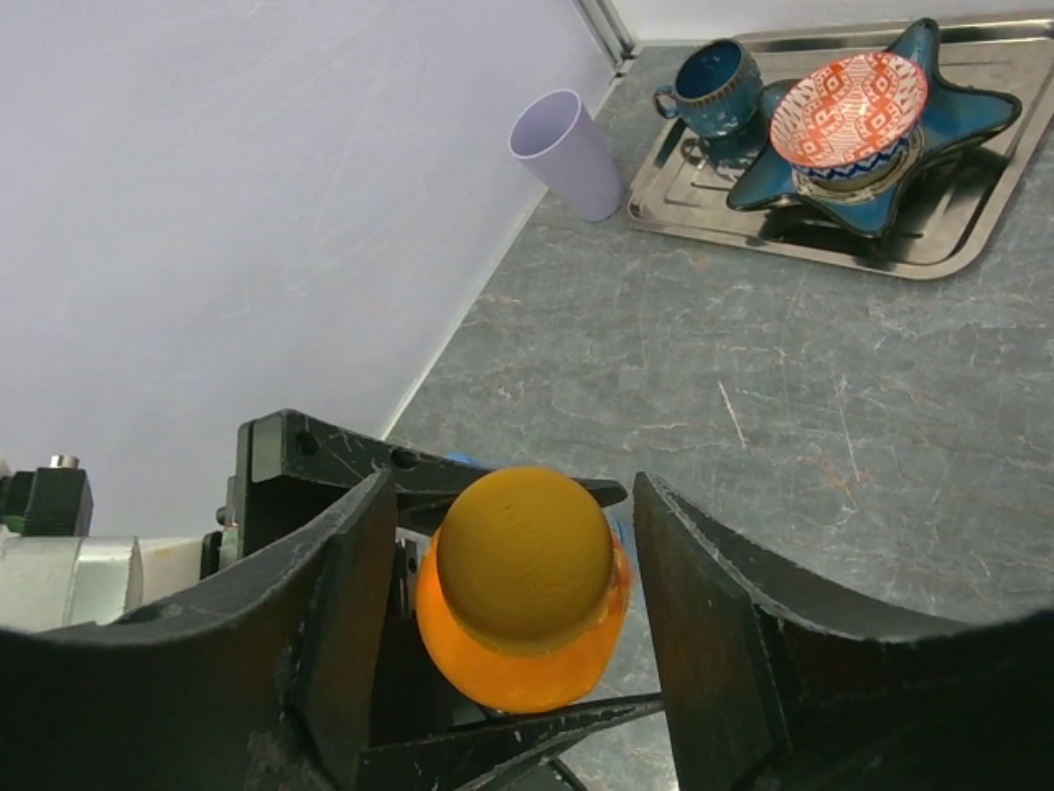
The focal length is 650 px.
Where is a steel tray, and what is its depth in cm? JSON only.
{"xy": [1005, 53], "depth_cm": 53.4}
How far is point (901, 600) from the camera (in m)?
0.42
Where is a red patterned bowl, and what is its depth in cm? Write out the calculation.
Location: (844, 124)
Edge pixels: (807, 174), (893, 55)
Apparent span = √((893 − 807)² + (174 − 55)²) = 147 px
Actual span ≈ 12.3 cm
Distance from the camera = focal length × actual span ÷ apparent span = 650 × 12.3 ÷ 147 = 54.4 cm
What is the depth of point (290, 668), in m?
0.08
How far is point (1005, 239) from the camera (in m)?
0.48
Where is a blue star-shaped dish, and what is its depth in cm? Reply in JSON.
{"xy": [960, 119], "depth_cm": 49.8}
